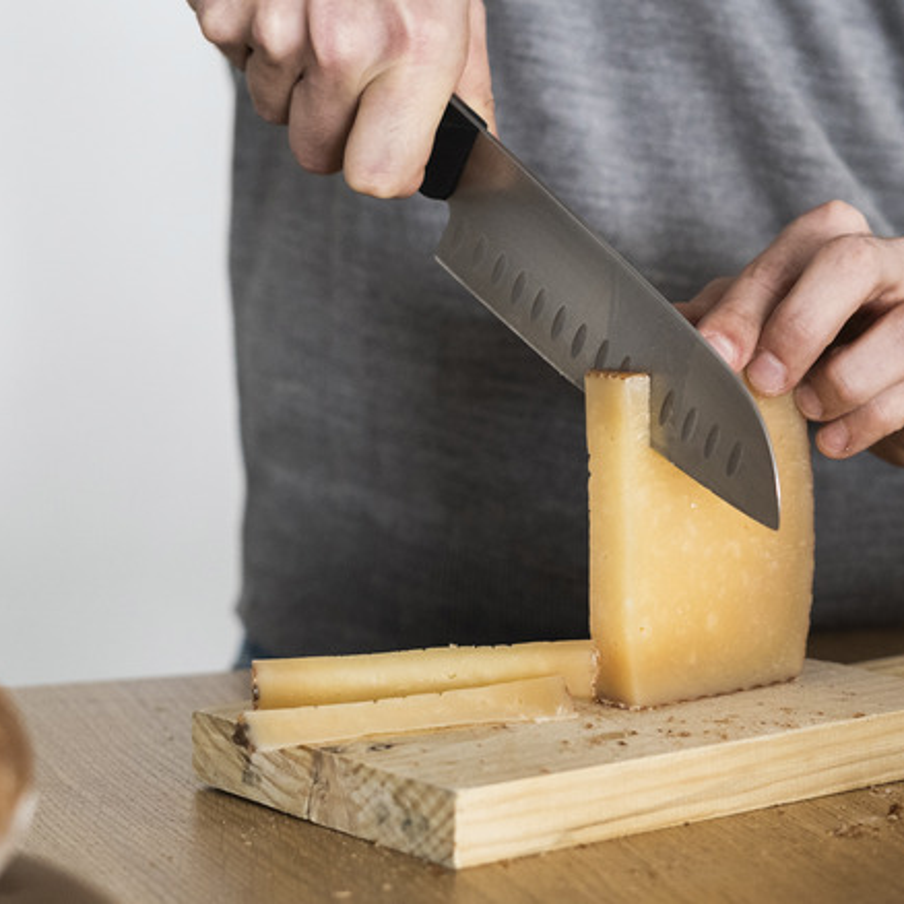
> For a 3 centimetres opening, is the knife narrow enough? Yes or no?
no
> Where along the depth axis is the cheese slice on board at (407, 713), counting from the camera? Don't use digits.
eighty-six centimetres
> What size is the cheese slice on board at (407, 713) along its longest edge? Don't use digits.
twelve centimetres
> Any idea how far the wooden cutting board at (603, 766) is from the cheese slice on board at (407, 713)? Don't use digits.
eight centimetres
